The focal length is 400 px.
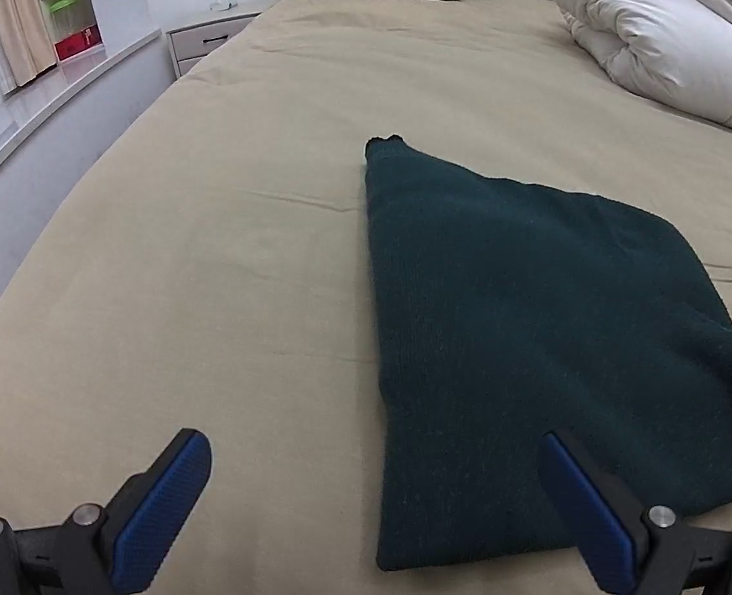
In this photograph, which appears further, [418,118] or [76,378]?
[418,118]

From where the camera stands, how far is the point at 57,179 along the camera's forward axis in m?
0.925

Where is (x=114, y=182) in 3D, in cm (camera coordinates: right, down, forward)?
(-25.5, -11.9, 33.1)

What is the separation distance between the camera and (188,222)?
279mm

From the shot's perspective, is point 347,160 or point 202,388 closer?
point 202,388

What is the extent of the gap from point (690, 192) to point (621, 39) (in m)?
0.523

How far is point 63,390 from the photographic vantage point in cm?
18.8

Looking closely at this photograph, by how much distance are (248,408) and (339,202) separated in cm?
16.7

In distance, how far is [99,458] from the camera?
0.535 ft

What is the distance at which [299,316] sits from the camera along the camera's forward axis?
222mm

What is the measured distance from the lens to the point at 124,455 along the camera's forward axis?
0.543 ft

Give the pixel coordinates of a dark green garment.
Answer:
(535, 331)

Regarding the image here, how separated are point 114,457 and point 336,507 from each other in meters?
0.121

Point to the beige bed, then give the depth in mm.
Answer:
(241, 254), 254 mm

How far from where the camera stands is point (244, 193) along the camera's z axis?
299 mm

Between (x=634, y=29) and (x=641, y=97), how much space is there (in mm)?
137

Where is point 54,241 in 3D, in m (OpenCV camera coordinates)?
(-0.290, -0.056, 0.280)

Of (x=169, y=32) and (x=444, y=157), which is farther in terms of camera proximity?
(x=169, y=32)

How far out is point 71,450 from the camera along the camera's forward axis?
0.539 ft
